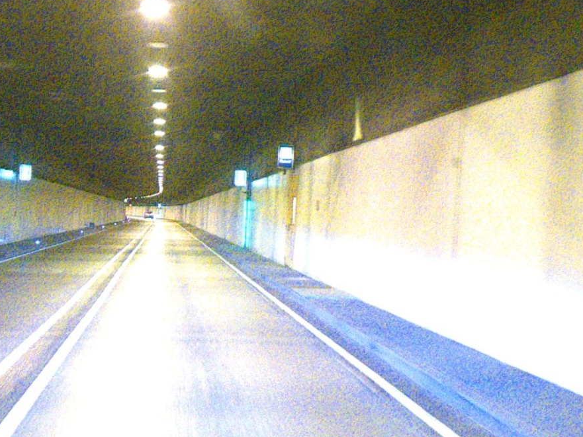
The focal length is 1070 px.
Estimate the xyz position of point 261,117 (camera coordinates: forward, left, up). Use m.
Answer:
(39.28, 1.09, 3.55)

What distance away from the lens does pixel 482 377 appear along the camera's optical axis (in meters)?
9.58

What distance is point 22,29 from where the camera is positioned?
2063 cm

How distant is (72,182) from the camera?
6856 centimetres

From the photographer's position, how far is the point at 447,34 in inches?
545

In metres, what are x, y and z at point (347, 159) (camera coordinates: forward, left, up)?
(20.92, -1.08, 1.09)

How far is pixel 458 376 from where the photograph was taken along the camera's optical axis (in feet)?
31.4

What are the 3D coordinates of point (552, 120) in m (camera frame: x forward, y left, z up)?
(10.10, -2.38, 0.86)

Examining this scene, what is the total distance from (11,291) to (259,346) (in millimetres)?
9000

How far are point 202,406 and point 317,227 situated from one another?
16008 mm

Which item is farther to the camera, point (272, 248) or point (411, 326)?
point (272, 248)

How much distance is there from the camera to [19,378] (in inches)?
381

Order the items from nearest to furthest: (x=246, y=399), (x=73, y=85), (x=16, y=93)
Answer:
(x=246, y=399) < (x=73, y=85) < (x=16, y=93)

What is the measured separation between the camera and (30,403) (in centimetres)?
842

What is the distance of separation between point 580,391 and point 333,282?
43.4 feet

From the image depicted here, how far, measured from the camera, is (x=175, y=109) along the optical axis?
113 ft

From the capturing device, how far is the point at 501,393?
8.70 meters

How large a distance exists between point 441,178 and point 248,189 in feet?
100

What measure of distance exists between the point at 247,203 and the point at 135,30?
80.3 feet

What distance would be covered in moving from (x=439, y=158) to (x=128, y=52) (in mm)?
11471

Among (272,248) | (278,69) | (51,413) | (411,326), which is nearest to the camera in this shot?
(51,413)

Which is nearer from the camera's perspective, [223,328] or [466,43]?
[466,43]

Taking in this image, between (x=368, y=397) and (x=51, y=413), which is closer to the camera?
(x=51, y=413)
